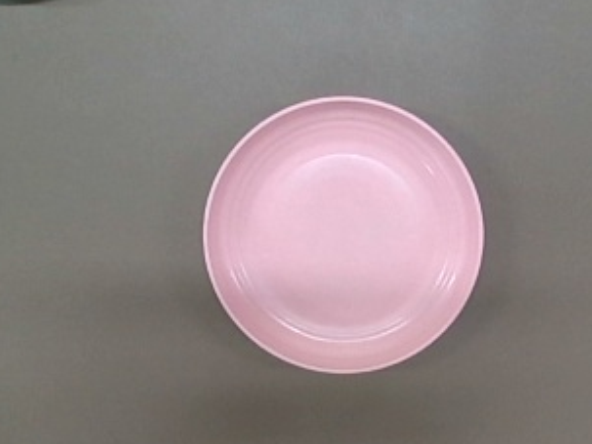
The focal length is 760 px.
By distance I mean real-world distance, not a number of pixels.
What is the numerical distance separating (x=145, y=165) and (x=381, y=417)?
261 mm

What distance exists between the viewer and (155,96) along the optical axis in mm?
556

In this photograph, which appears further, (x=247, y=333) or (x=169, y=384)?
(x=169, y=384)

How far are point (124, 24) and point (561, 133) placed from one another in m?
0.318

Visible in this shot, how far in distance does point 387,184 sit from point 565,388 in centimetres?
21.2

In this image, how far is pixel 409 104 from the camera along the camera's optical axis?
0.547 metres

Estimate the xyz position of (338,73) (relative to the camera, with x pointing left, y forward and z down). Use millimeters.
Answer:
(-31, 547, -103)

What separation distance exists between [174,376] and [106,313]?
7.0 cm

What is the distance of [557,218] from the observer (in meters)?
0.551

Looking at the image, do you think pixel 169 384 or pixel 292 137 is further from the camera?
pixel 169 384

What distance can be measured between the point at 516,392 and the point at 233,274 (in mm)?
237

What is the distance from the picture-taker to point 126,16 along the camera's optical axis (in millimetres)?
549

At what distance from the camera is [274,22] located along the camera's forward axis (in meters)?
0.545

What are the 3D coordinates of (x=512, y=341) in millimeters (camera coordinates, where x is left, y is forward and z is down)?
(-167, 565, 91)

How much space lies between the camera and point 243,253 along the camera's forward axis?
0.560 meters

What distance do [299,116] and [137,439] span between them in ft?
0.920

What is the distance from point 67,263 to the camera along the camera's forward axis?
576 millimetres

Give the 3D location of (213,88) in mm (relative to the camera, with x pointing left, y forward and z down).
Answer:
(57, 554, -92)

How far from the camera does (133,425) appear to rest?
592 millimetres

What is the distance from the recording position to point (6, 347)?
588 millimetres

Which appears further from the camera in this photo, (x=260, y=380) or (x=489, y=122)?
(x=260, y=380)
